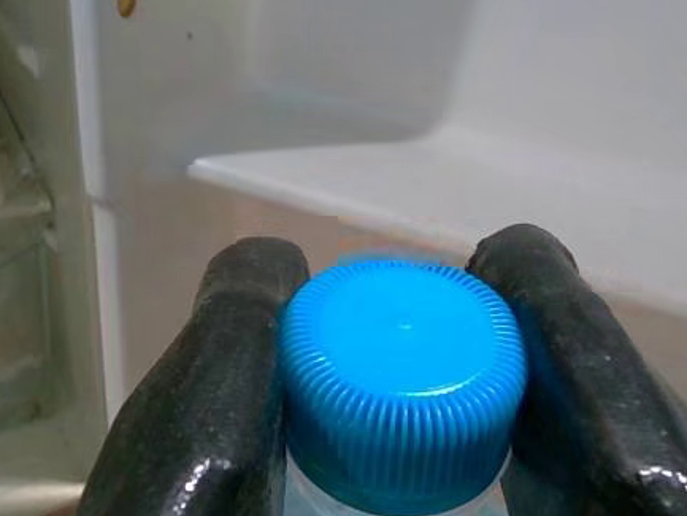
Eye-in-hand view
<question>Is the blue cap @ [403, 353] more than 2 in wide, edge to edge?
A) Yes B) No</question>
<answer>B) No</answer>
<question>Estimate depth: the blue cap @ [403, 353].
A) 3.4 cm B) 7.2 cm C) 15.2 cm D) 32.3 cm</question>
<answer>B) 7.2 cm</answer>
